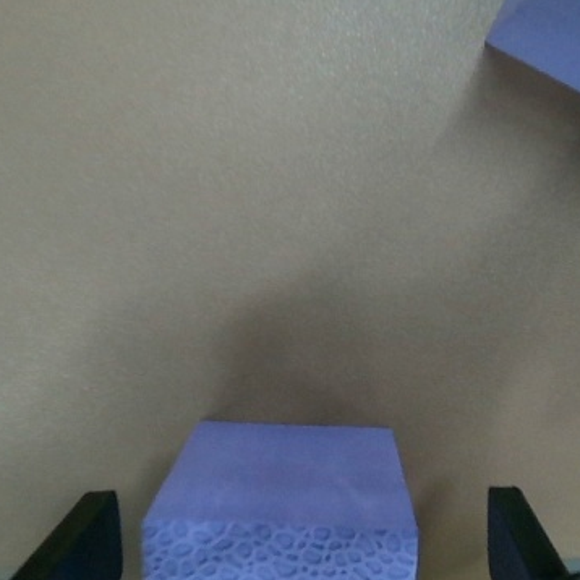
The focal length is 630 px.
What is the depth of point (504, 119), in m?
0.184
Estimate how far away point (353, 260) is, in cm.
18.8
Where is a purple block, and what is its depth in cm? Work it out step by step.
Location: (282, 528)
Opposite edges: (143, 539), (417, 539)
Size in the image = 417 − 143 = 274 px
Physical size ≈ 5.9 cm
Depth = focal length × physical size / size in the image = 630 × 5.9 / 274 = 13.6 cm
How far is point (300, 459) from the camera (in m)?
0.170
